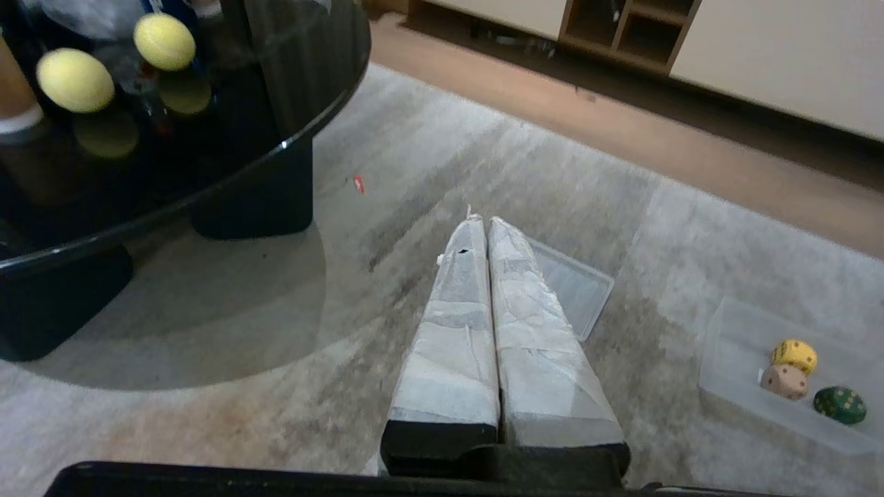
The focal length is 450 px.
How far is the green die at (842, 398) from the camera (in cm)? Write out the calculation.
True span ≈ 5.7 cm
Edges: (834, 418), (848, 388)
Span in pixels = √((848 − 834)² + (418 − 388)²) = 33 px
Depth = focal length × true span / span in pixels = 450 × 5.7 / 33 = 77.7 cm
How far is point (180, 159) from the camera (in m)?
0.465
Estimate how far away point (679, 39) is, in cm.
129.2
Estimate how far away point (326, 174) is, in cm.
112.7
